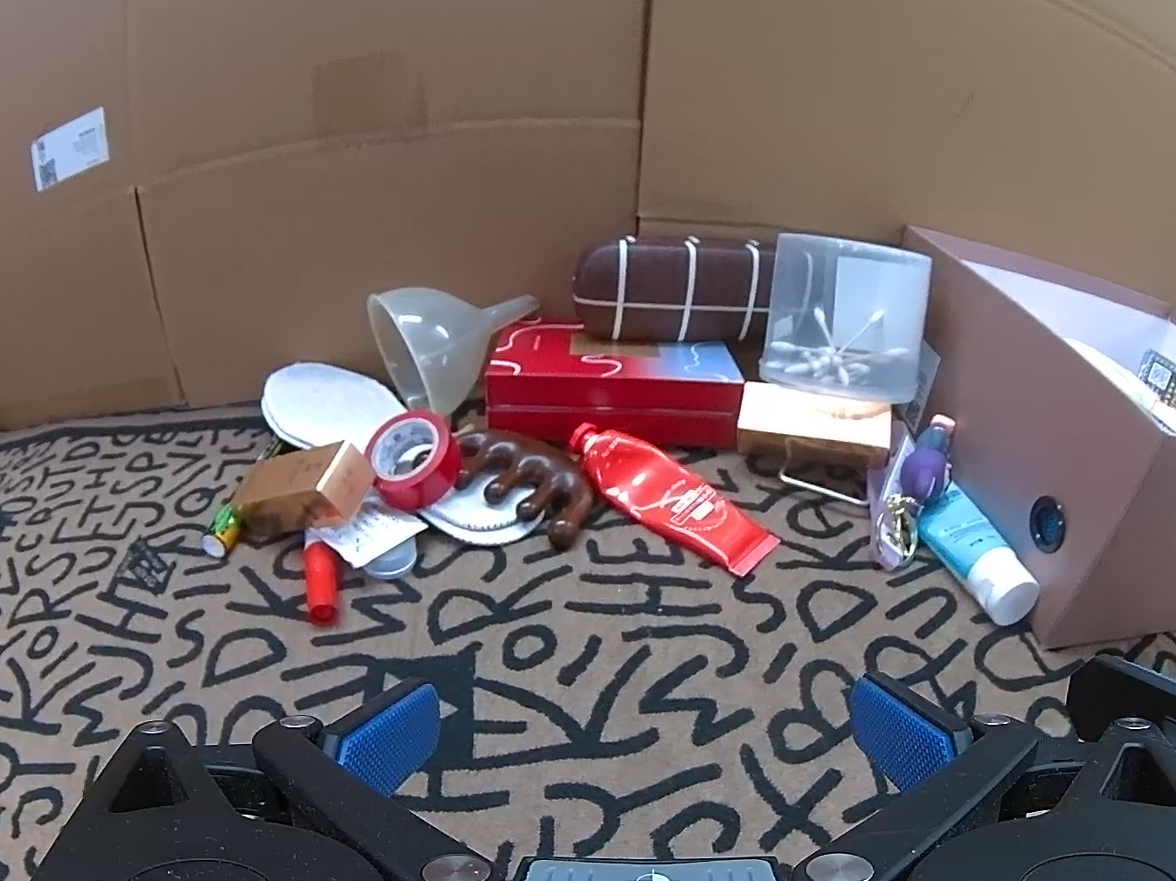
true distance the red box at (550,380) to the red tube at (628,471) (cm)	6.7
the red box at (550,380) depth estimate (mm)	339
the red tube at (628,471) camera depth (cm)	32.6
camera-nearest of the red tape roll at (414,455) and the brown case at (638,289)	red tape roll
